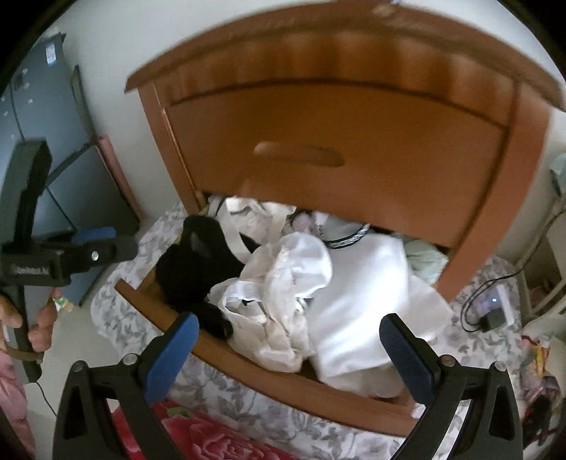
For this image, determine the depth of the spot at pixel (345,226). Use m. 0.246 m
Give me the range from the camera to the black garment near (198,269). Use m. 0.240 m
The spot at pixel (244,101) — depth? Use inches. 7.0 in
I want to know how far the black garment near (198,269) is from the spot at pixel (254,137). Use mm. 162 mm
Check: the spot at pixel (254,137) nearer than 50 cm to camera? yes
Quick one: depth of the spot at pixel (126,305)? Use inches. 19.9 in
